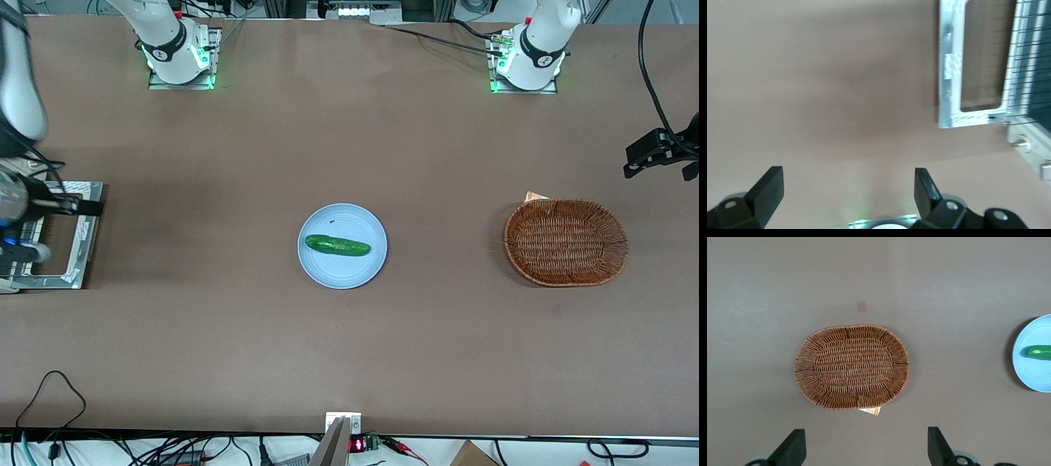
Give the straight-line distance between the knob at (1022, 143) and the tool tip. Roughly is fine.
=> 42 centimeters
